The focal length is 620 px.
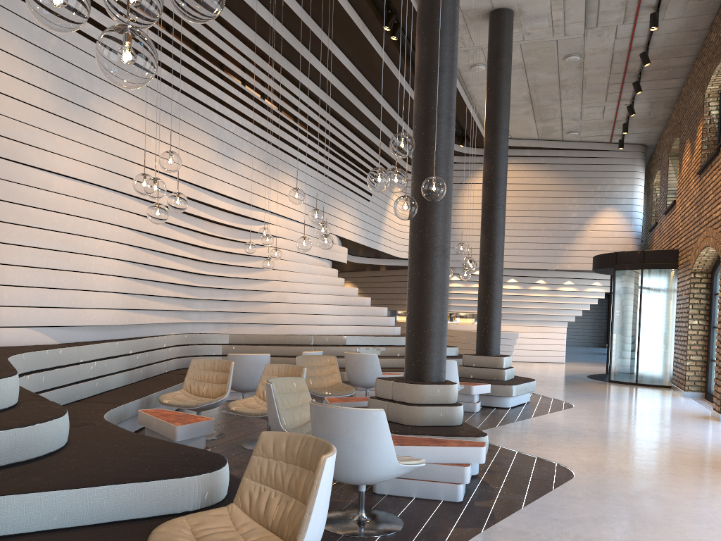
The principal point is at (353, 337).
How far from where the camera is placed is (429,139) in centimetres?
541

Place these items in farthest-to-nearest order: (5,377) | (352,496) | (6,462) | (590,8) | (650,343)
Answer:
1. (650,343)
2. (590,8)
3. (352,496)
4. (5,377)
5. (6,462)

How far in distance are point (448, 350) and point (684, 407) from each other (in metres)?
3.98

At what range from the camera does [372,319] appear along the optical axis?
37.9 ft

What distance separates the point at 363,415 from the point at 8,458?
1.76m

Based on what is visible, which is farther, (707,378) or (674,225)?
(674,225)

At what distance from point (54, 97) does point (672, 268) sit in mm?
11305

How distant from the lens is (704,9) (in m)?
9.56

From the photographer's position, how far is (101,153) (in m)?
6.37

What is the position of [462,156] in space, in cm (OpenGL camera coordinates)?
(305, 504, -1724)

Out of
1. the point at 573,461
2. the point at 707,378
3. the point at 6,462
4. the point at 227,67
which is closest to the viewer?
the point at 6,462

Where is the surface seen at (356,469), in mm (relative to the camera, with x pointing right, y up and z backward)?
(19, -755, -3558)

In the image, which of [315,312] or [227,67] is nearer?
[227,67]

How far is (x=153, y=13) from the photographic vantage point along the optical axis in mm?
1778

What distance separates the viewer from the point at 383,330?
37.8ft

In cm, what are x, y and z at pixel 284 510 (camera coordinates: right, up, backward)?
(-29, -72, -259)

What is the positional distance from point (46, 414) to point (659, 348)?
39.9ft

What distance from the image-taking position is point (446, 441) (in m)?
4.63

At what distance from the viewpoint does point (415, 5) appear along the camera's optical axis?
943 centimetres

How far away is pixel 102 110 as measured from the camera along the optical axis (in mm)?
6358

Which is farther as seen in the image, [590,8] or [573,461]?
[590,8]

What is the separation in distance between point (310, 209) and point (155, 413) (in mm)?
6719

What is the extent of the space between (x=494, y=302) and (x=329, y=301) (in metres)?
3.03
